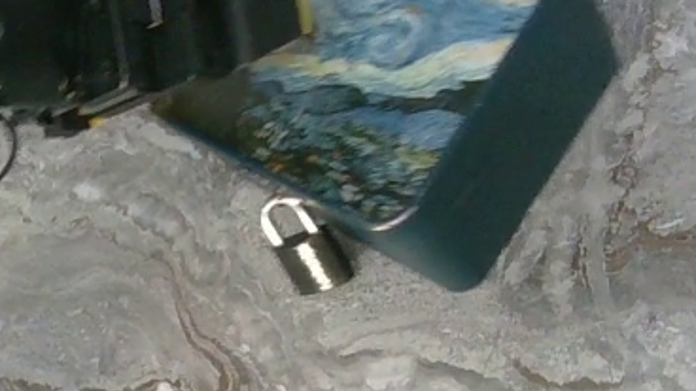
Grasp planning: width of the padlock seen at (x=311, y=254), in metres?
The padlock seen at (x=311, y=254) is roughly 0.026 m across.
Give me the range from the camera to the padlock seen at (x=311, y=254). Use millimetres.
In this image, the depth of the padlock seen at (x=311, y=254) is roughly 347 mm.
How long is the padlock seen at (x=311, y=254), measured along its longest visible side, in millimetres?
End to end, the padlock seen at (x=311, y=254) spans about 49 mm.
